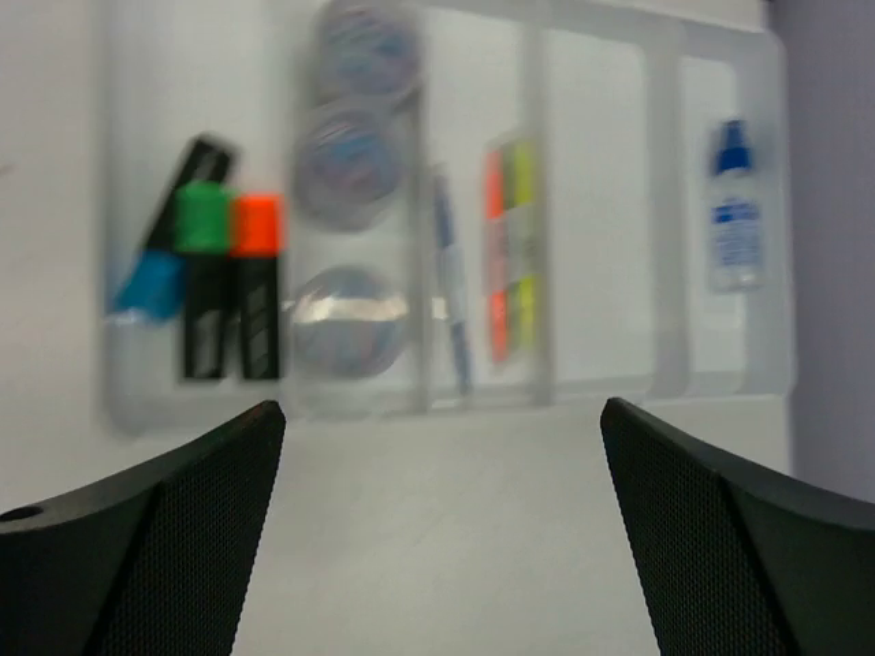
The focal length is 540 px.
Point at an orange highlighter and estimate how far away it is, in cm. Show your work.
Pixel: (496, 231)
Edges: (494, 150), (500, 362)
Size in pixels = sqrt((500 - 494)^2 + (362 - 150)^2) = 212 px
Real size: about 14.1 cm
Depth = focal length * real size / size in pixels = 540 * 14.1 / 212 = 35.9 cm
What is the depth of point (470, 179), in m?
0.351
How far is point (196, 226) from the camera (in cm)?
27.6
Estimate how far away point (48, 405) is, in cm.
27.7
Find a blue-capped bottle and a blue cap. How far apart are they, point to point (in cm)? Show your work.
Blue-capped bottle: pixel (736, 231), depth: about 40.6 cm
Blue cap: pixel (733, 156), depth: about 40.4 cm
Gap across the image: about 5.7 cm
Depth gap = 40.6 - 40.4 = 0.2 cm
Distance = sqrt(gap across the image^2 + depth gap^2) = sqrt(5.7^2 + 0.2^2) = 5.7 cm
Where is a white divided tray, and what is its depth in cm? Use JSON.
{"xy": [621, 94], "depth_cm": 39.4}
